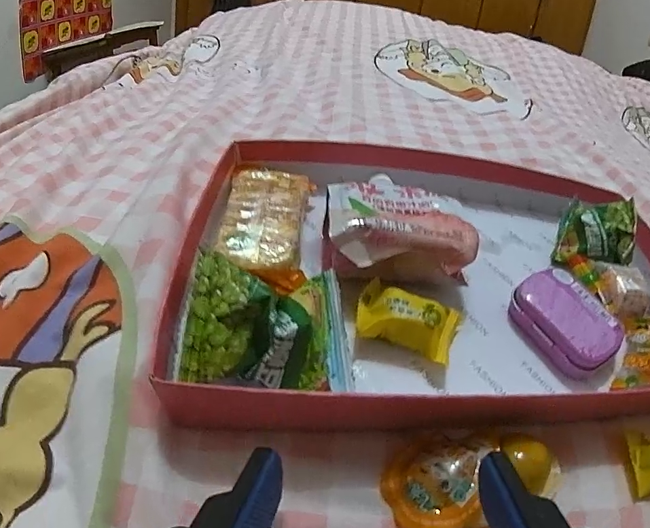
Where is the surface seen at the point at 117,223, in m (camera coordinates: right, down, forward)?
(-0.123, -0.029, 0.226)

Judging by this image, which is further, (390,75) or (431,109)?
(390,75)

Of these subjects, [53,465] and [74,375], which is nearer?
[53,465]

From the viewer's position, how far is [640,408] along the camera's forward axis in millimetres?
140

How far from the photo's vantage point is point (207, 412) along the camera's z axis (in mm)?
131

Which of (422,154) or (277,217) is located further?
(422,154)

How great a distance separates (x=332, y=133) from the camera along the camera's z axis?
369mm

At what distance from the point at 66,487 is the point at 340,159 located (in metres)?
0.226

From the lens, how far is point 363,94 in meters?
0.518

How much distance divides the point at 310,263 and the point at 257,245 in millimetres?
33

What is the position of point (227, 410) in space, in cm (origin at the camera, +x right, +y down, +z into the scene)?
(-3.3, 4.7, 12.9)

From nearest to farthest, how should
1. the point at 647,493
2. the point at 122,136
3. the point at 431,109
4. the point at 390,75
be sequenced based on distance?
1. the point at 647,493
2. the point at 122,136
3. the point at 431,109
4. the point at 390,75

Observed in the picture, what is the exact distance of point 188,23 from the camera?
2.947 meters

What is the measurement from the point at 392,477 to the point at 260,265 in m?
0.101

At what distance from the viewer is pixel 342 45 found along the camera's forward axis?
0.694m

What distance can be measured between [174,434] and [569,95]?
0.905 meters

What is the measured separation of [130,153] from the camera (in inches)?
12.38

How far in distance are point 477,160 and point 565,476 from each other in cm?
20.0

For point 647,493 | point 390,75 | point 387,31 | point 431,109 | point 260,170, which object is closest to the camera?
point 647,493

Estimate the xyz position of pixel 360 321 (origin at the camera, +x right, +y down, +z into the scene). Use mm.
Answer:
(15, 24, 170)

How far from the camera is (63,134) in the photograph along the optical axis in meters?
0.358

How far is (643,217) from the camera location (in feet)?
0.969

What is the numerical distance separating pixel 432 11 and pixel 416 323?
114.51 inches
